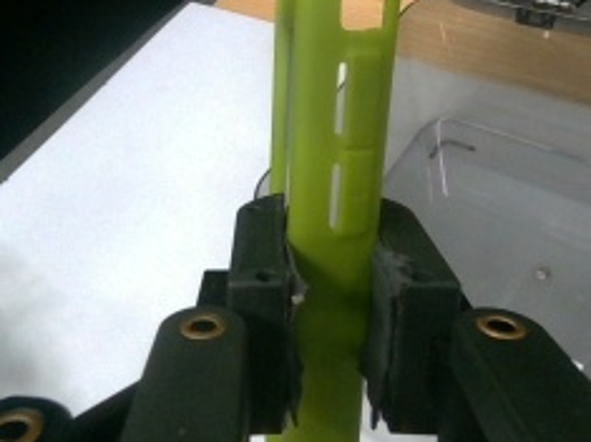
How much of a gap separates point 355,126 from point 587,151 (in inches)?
12.12

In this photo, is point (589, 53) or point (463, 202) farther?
point (463, 202)

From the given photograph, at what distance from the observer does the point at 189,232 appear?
380 mm

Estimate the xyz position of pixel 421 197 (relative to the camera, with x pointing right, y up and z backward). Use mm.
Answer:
(78, 15, -348)

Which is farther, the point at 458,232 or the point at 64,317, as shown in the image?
the point at 64,317

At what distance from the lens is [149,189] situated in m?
0.412

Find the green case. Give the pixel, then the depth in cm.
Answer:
(335,101), 8.0 cm

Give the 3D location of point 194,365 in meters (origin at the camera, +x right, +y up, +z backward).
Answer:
(-0.012, -0.017, -0.063)

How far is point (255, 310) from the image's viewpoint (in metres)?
0.076

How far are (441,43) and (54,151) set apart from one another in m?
0.331

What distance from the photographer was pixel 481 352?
0.069 m

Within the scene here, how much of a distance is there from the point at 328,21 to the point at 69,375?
1.077 feet

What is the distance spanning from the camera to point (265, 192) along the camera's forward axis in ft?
1.259

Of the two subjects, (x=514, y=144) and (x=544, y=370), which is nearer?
(x=544, y=370)

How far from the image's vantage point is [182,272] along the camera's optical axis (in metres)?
0.363

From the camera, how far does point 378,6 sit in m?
0.498

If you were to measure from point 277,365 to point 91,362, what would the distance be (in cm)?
30.4

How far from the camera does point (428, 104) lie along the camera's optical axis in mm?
390
